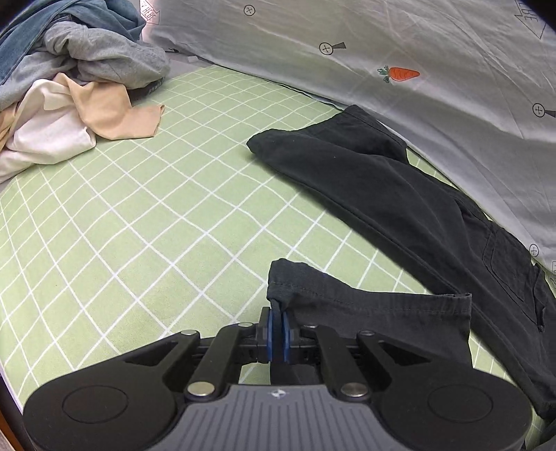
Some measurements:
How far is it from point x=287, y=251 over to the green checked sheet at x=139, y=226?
The estimated distance from the green checked sheet at x=139, y=226 to point x=287, y=251 is 16.0 cm.

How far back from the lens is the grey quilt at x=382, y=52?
The grey quilt at x=382, y=52 appears at a camera distance of 31.9 cm.

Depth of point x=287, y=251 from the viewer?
The range from the camera to point x=287, y=251 is 26.2 cm.

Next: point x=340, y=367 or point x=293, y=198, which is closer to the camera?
In this photo, of point x=340, y=367 and point x=293, y=198, the one closer to the camera is point x=340, y=367.

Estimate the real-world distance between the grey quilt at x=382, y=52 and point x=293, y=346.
The estimated distance from point x=293, y=346 to the grey quilt at x=382, y=52 is 47.7 cm.

